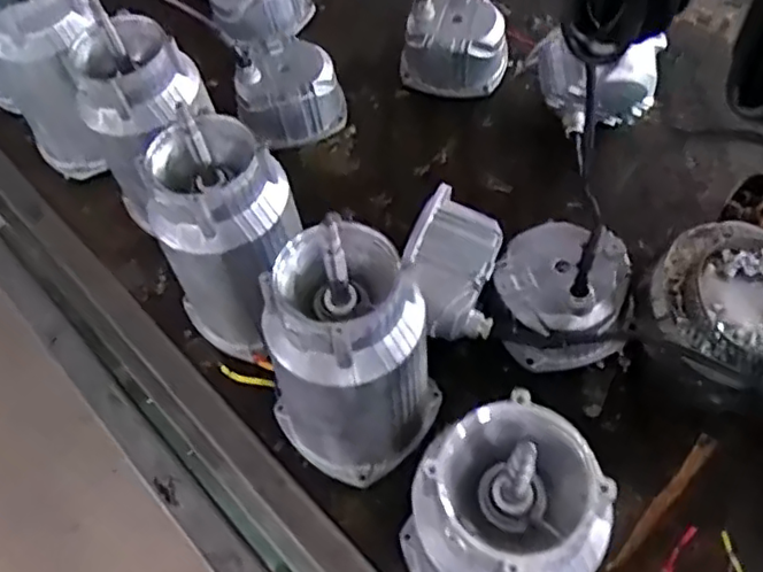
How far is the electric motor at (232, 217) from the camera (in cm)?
63.5
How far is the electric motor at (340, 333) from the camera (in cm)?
56.2
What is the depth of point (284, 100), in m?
0.83
